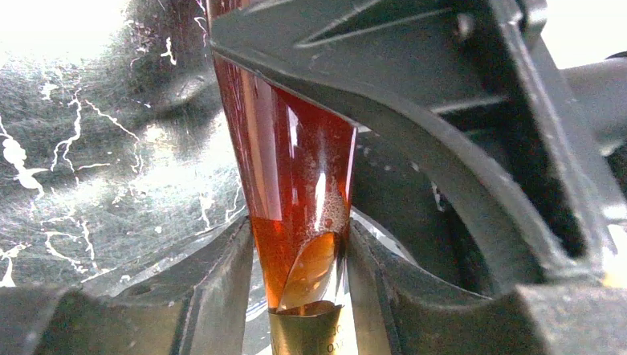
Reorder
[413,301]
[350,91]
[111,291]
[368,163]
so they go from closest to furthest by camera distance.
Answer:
[413,301] < [350,91] < [368,163] < [111,291]

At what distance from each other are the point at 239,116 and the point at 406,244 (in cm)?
9.8

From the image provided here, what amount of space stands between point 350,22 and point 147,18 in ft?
0.517

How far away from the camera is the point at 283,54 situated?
3.98 inches

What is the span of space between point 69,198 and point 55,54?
0.267 feet

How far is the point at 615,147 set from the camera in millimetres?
102

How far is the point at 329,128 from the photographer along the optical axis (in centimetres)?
11.7

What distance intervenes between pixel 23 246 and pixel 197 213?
0.104m

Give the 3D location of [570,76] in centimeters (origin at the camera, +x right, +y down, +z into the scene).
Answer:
(7.9, -3.1, 10.8)

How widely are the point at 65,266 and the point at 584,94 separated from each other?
26.9 centimetres

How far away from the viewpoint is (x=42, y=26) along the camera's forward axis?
6.75 inches

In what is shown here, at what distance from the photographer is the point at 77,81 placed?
0.187 meters

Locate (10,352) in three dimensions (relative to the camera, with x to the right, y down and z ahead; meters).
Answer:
(-0.027, 0.015, 0.029)

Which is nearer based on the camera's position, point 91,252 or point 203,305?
point 203,305

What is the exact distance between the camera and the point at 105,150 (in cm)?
20.6

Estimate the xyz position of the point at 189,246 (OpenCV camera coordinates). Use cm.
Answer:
(-9.6, 5.3, 26.4)

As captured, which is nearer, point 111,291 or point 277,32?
point 277,32

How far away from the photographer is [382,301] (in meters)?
0.075

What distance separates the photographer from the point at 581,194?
0.061 metres

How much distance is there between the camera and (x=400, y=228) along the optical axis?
0.167 meters

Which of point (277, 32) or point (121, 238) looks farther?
point (121, 238)

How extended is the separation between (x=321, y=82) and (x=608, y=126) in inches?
3.24

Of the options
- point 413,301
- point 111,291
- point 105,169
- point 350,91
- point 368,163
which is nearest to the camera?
point 413,301
